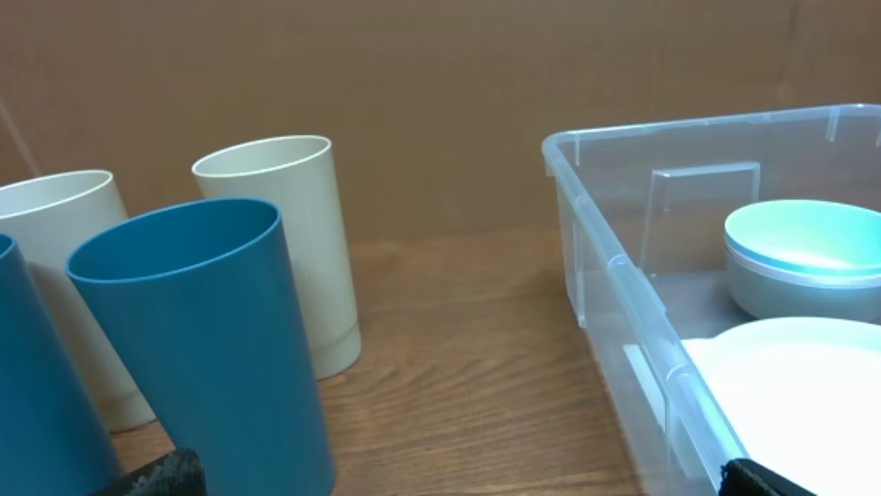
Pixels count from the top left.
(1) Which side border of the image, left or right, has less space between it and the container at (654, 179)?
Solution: right
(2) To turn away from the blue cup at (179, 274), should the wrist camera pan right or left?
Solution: right
